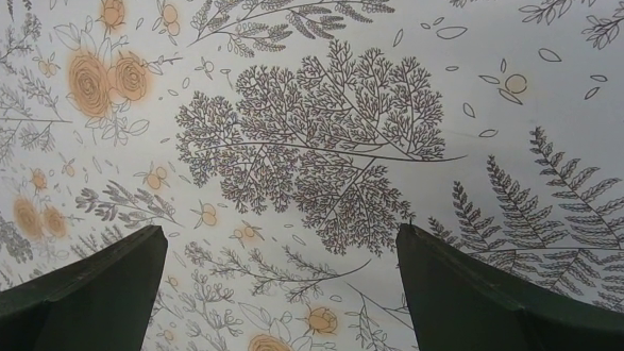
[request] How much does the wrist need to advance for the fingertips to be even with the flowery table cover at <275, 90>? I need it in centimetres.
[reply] about 8.9 centimetres
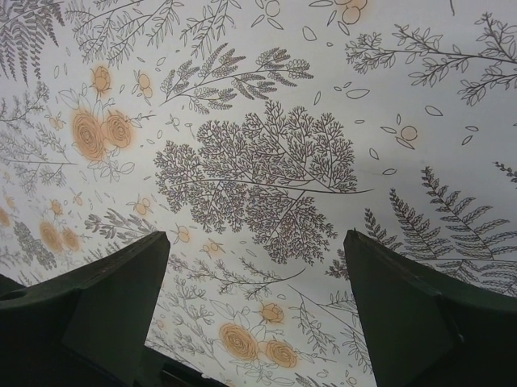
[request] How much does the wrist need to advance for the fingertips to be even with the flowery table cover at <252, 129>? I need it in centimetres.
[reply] about 7.5 centimetres
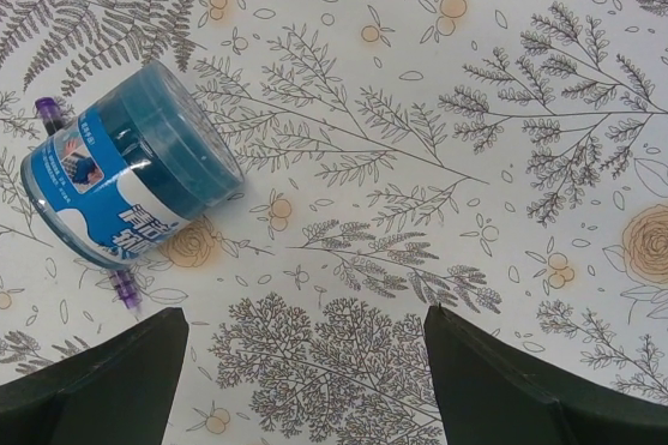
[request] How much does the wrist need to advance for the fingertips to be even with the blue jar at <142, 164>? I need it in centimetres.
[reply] about 6.2 centimetres
